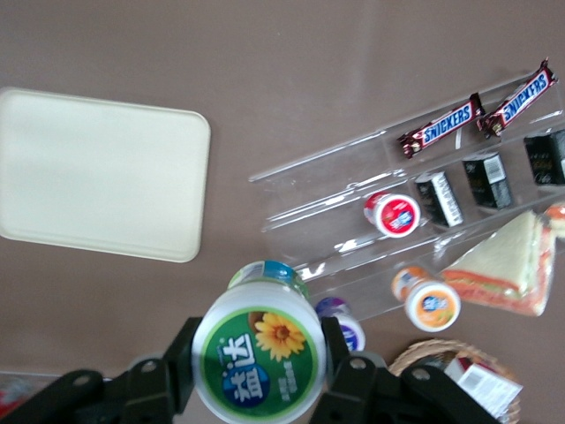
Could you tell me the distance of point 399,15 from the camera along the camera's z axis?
0.560 metres

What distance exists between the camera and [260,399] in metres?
0.134

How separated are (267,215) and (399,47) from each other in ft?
1.189

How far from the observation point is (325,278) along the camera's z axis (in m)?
0.611

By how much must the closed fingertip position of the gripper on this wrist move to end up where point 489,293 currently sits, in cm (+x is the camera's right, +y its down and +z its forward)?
(24.6, 4.1, 23.7)

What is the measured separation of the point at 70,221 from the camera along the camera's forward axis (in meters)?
0.615

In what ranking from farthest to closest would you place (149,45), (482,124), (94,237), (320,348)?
(94,237), (149,45), (482,124), (320,348)

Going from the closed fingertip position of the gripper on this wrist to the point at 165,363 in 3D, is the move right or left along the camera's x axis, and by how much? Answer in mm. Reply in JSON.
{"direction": "left", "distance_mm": 29}

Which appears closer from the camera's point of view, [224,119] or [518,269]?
[518,269]

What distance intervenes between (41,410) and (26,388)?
744 mm

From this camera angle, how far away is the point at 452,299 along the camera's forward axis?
37.5cm

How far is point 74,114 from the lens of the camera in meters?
0.594

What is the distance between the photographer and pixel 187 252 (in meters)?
0.613

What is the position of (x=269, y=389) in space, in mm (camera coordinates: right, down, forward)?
(-7, 70, 134)

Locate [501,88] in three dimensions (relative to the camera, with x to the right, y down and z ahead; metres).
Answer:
(0.361, -0.207, 0.564)

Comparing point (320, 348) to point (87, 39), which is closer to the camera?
point (320, 348)

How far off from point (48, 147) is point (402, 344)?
728 mm

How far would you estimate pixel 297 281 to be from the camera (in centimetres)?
19.8

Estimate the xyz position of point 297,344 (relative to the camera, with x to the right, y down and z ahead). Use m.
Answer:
(0.004, 0.052, 0.133)

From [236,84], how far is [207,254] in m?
0.303

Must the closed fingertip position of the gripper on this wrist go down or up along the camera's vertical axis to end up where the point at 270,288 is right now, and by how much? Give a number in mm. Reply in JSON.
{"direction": "up", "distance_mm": 22}

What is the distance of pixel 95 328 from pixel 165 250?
0.679ft

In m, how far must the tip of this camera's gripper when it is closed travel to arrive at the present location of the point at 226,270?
0.476

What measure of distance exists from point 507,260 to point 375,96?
330 millimetres

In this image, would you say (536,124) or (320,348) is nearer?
(320,348)

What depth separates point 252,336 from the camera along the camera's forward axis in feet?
0.438

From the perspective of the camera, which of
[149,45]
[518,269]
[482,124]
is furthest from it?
[149,45]
